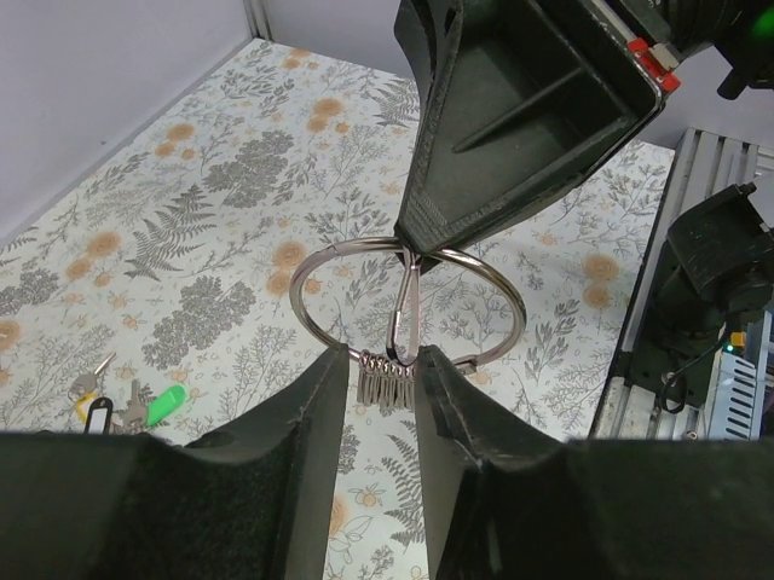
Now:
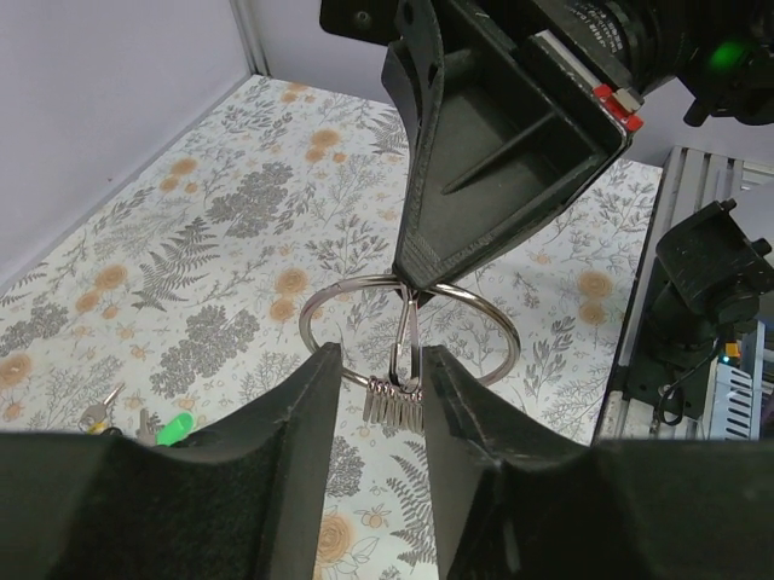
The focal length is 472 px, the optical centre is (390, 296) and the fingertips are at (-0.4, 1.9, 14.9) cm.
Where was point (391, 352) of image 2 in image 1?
[390, 323]
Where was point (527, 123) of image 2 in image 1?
[551, 80]
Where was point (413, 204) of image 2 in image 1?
[420, 161]
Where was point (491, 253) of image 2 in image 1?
[502, 220]
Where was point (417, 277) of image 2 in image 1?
[421, 240]
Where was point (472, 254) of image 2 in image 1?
[482, 218]
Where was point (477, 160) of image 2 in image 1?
[493, 117]
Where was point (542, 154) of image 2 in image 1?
[564, 115]
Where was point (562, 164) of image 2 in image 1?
[586, 127]
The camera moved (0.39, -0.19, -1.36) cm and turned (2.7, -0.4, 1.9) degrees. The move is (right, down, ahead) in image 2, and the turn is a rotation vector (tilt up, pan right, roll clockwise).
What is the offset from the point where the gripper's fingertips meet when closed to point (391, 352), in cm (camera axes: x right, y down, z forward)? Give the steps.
Match in image 1: (390, 323)
Lens distortion: small
Corrected for the turn = (390, 323) rotated by (-2.7, 0.4, -1.9) degrees = (395, 345)
Disparity in y = 345 − 352 = -7 px, too small to triangulate
Depth by eye ≈ 15.5 cm
Right of the camera = (x − centre x) × depth / focal length = (391 − 390) × 15.5 / 472 = 0.0 cm
Down from the camera = (y − centre y) × depth / focal length = (352 − 296) × 15.5 / 472 = 1.8 cm
From the fingertips = (right, down, depth) − fingertips = (0.0, 1.8, 15.5) − (-0.4, 1.9, 14.9) = (0.4, -0.1, 0.6) cm
Is that point where the fingertips would close? yes
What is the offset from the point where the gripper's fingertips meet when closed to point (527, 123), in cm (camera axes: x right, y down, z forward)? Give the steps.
Match in image 1: (551, 80)
Lens distortion: small
Corrected for the turn = (551, 80) rotated by (-2.7, 0.4, -1.9) degrees = (545, 101)
Disparity in y = 101 − 123 = -22 px
Pixels from centre = 101 − 296 = -195 px
Depth = (focal length × move down − pixels from centre × move ahead) / disparity = (472 × (-0.19) − (-195) × (-1.36)) / (-22) = (-89.68 − 265.2) / (-22) = -354.88 / (-22) = 16.1 cm
Right of the camera = (x − centre x) × depth / focal length = (527 − 390) × 16.1 / 472 = 4.7 cm
Down from the camera = (y − centre y) × depth / focal length = (123 − 296) × 16.1 / 472 = -5.9 cm
From the fingertips = (right, down, depth) − fingertips = (4.7, -5.9, 16.1) − (-0.4, 1.9, 14.9) = (5.1, -7.8, 1.2) cm
Is that point where the fingertips would close? no
